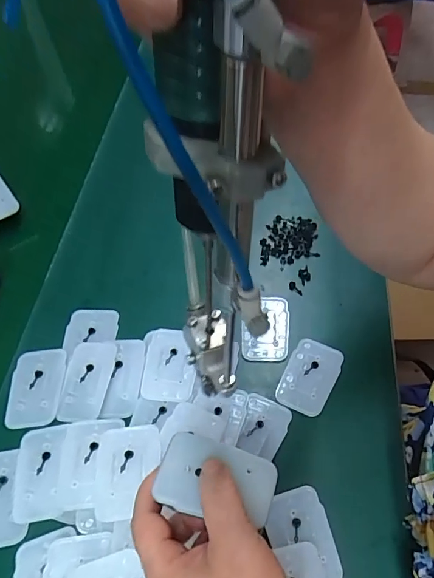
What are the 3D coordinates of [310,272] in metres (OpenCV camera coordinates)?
(0.101, -0.016, 0.441)

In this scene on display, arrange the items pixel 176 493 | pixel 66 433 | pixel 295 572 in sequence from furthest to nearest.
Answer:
pixel 66 433, pixel 295 572, pixel 176 493

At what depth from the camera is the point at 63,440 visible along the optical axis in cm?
35.0

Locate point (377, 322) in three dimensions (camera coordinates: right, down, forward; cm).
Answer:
(15.8, 3.3, 39.4)

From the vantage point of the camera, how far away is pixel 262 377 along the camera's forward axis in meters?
0.376

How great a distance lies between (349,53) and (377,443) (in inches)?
12.14

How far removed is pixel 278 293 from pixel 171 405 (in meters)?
0.155

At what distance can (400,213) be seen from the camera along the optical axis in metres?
0.246

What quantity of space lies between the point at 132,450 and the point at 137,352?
0.301ft

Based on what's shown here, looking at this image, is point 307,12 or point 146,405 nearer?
point 307,12

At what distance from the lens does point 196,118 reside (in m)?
0.149

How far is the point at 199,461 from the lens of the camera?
0.833 feet

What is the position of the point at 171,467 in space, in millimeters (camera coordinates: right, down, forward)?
(-26, 107, 250)

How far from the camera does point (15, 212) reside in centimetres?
50.9

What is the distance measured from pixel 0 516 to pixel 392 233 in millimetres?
347

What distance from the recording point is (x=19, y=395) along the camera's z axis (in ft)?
1.259

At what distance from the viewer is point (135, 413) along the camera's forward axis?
1.171 feet

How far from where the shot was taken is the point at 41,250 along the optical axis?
1.769ft

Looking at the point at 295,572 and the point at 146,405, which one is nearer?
the point at 295,572

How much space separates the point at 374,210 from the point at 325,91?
91mm

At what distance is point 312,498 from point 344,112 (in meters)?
0.273

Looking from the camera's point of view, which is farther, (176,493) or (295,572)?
(295,572)

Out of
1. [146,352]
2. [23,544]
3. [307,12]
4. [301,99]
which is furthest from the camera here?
[146,352]
